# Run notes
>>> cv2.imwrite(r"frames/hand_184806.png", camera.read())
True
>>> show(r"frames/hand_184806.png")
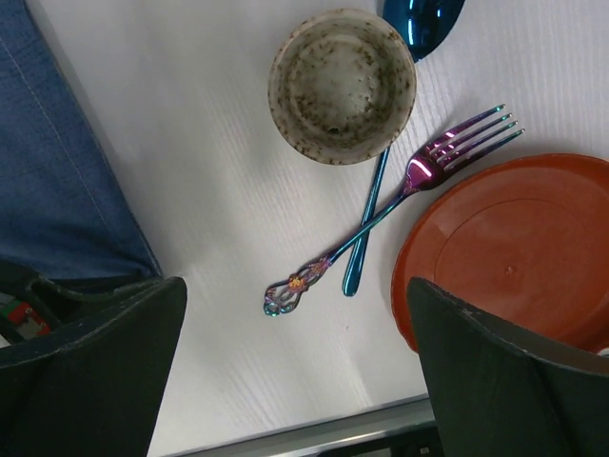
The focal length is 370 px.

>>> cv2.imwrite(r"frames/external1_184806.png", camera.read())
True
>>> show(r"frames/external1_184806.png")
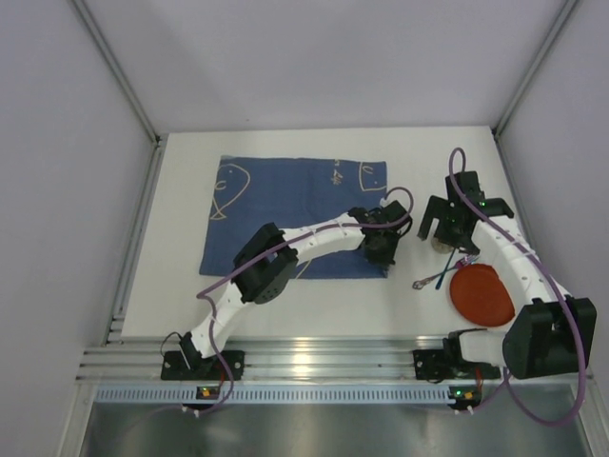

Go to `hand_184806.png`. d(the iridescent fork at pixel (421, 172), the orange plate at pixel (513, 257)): 93 mm.
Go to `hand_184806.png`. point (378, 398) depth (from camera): 315 mm.
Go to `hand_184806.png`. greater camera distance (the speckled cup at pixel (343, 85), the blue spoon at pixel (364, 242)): The blue spoon.
